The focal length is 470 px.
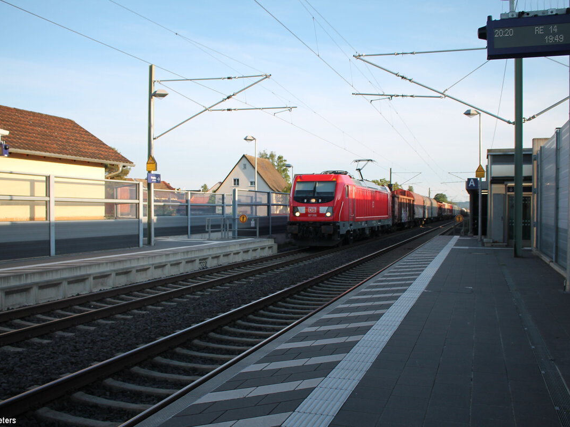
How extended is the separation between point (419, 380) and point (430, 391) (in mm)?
271

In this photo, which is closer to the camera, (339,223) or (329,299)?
(329,299)

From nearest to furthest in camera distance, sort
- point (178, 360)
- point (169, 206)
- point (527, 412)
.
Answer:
point (527, 412)
point (178, 360)
point (169, 206)

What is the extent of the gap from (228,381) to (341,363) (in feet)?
3.79

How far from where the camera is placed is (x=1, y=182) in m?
10.5

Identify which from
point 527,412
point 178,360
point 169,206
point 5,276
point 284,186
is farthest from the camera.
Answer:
point 284,186

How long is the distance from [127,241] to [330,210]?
8194mm

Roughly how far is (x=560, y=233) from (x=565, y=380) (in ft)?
26.9

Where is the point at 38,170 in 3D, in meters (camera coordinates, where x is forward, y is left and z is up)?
(19.92, 10.32, 1.80)

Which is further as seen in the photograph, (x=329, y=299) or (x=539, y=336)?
(x=329, y=299)

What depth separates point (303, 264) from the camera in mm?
15046

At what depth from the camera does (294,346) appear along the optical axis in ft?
18.5

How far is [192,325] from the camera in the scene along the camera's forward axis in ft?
22.9

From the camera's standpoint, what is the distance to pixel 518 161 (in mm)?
15436

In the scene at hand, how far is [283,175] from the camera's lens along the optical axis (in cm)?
7783

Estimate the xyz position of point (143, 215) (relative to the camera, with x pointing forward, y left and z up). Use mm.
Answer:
(18758, 5571, -95)

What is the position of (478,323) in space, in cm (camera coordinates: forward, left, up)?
(652, -270, -153)

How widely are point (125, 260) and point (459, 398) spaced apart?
29.4ft

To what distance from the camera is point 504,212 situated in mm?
20334

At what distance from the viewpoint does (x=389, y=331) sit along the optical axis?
611 centimetres

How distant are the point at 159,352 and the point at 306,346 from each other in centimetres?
177

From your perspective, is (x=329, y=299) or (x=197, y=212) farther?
(x=197, y=212)

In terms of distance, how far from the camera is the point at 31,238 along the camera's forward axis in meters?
11.4
